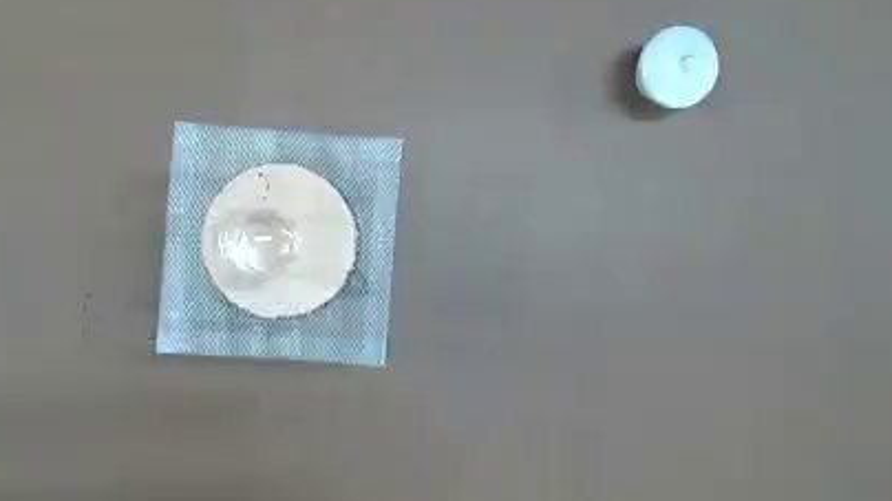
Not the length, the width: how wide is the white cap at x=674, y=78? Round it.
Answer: about 5 centimeters
